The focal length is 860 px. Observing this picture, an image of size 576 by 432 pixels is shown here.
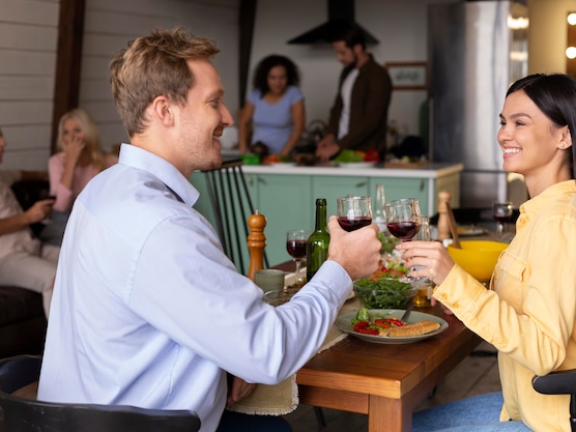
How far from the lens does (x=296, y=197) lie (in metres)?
6.23

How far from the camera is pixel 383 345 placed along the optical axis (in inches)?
80.4

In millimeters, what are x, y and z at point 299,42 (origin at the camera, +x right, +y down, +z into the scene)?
(129, -1871, 9344)

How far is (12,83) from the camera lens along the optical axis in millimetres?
5966

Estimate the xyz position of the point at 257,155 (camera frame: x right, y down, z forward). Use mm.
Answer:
(-227, -447, 6426)

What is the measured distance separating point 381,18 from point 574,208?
777 cm

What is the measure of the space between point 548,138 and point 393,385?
671mm

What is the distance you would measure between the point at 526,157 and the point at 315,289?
635mm

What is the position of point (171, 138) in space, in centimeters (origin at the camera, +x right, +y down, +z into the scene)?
(-24, -16, 175)

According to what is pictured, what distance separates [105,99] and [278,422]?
5298 millimetres

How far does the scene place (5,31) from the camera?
585 centimetres

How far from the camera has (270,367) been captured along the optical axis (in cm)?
154

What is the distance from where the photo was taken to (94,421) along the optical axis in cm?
144

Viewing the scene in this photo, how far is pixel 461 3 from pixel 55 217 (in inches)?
144

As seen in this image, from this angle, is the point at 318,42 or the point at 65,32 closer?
the point at 65,32

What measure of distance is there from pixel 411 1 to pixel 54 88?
4.37 meters

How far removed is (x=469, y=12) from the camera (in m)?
6.83

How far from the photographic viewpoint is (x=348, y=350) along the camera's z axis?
6.54ft

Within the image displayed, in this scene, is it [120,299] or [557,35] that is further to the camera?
[557,35]

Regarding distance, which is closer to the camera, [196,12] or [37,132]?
[37,132]

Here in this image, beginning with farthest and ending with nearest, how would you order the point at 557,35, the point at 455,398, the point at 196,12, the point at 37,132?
the point at 557,35, the point at 196,12, the point at 37,132, the point at 455,398

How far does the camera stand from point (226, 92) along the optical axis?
29.6 ft

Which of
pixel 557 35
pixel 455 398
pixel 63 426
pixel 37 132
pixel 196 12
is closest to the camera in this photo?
pixel 63 426
